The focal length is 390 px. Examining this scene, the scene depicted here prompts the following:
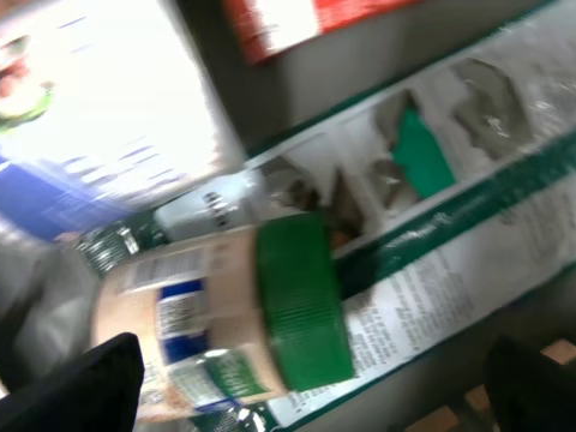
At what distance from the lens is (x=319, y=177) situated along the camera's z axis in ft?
0.603

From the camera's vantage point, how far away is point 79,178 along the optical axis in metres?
0.122

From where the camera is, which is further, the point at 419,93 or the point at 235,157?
the point at 419,93

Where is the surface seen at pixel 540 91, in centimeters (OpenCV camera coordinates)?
(12.9, -6.3, 18.9)

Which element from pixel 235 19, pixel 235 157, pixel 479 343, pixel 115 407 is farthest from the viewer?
pixel 479 343

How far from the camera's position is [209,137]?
125mm

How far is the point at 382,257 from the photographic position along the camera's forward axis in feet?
0.624

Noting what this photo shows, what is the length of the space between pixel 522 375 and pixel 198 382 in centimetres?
9.5

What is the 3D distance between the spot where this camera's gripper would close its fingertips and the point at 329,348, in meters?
0.033

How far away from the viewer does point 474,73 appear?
18.7 centimetres

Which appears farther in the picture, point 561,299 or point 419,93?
point 561,299

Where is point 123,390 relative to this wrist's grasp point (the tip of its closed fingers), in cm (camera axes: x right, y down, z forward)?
(-4.2, 0.5, -0.7)

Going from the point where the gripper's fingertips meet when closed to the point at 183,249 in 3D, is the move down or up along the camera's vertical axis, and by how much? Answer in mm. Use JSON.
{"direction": "up", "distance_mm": 22}

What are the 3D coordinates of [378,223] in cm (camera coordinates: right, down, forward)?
(4.4, 0.4, 18.8)

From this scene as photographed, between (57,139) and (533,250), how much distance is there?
21.7 centimetres

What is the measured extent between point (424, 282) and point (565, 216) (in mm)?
85

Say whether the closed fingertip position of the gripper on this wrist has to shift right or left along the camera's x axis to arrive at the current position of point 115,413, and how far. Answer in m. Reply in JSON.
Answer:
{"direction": "left", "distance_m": 0.042}

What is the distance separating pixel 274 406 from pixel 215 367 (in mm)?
90

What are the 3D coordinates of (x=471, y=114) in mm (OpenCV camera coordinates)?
(91, -50, 187)

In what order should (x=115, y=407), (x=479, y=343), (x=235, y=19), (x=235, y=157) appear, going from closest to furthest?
(x=115, y=407) → (x=235, y=157) → (x=235, y=19) → (x=479, y=343)

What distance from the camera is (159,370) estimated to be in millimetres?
128

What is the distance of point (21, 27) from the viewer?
114 millimetres

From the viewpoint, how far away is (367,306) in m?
0.194

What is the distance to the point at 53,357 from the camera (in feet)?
0.637

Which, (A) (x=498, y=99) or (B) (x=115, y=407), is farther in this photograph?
(A) (x=498, y=99)

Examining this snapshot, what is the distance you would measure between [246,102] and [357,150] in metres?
0.057

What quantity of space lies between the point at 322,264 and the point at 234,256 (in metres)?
0.030
